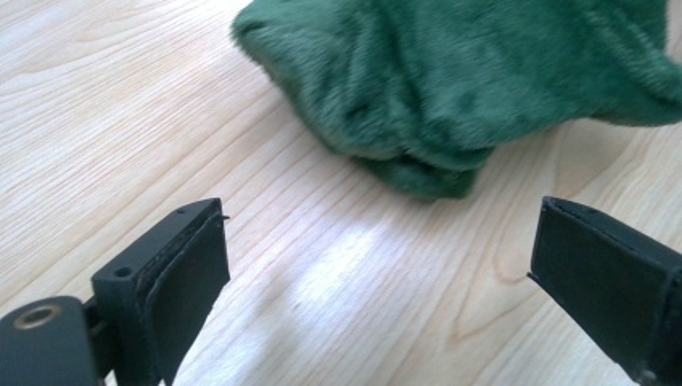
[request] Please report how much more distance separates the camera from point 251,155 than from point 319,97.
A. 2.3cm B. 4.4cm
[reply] B.
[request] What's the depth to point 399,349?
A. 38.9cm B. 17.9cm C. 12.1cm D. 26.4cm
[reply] C.
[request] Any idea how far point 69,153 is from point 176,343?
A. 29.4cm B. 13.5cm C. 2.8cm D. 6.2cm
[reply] B.
